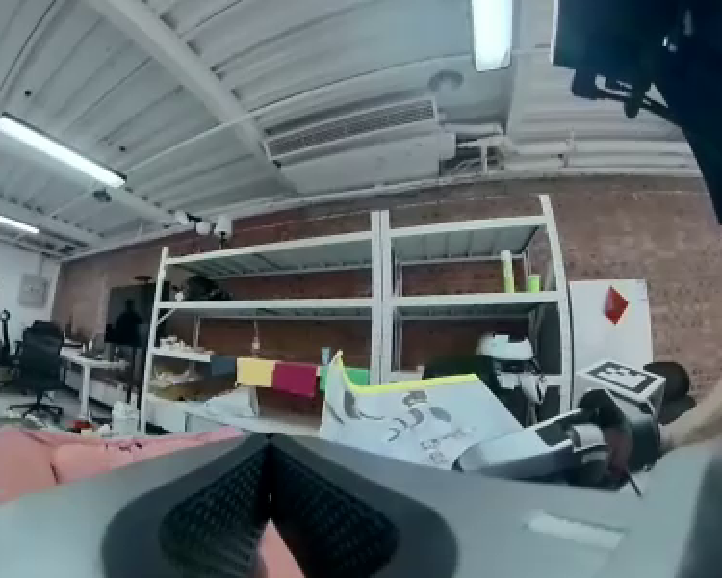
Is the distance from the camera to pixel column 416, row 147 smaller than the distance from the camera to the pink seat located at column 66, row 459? no
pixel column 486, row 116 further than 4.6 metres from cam no
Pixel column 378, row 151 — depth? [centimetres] Close to 206.6 centimetres.
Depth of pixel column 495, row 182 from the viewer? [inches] It's roughly 94.6 inches from the lens.
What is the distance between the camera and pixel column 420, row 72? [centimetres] Maybe 174.3 centimetres.
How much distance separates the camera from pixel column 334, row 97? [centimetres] It's roughly 191.1 centimetres from the lens.
